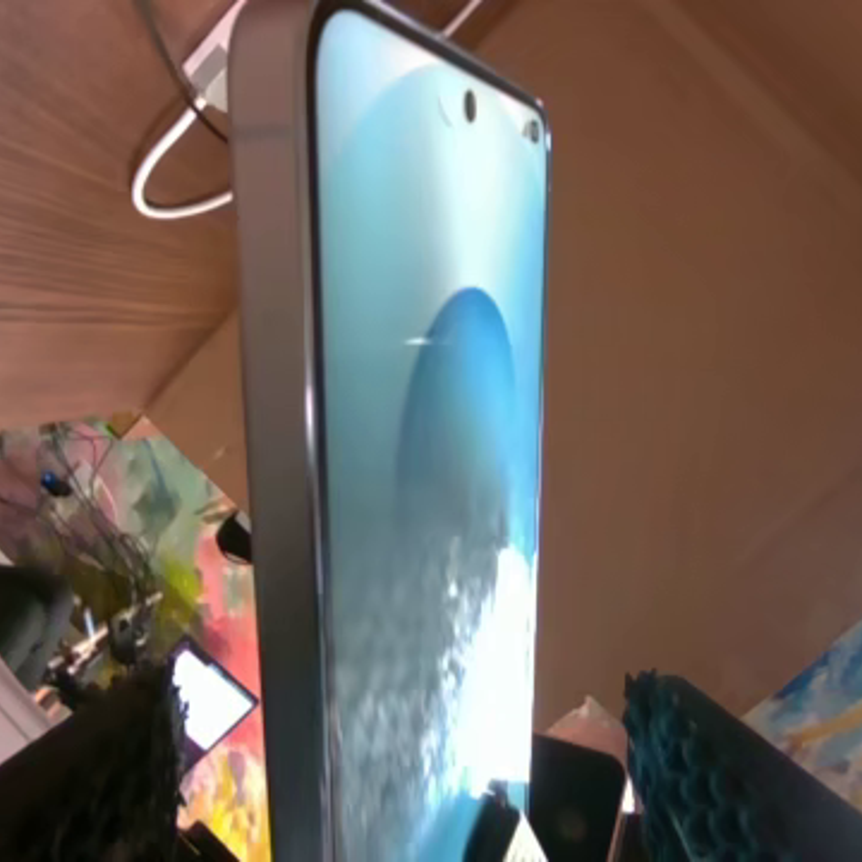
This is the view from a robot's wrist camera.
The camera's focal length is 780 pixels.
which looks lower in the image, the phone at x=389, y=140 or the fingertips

In the image, the fingertips appear lower than the phone at x=389, y=140.

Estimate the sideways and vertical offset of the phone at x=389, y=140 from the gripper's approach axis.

It's 0.2 centimeters to the left and 6.5 centimeters up in the gripper's frame.

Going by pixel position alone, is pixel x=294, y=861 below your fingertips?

Yes.

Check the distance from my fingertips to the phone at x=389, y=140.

I estimate 6.5 centimeters.

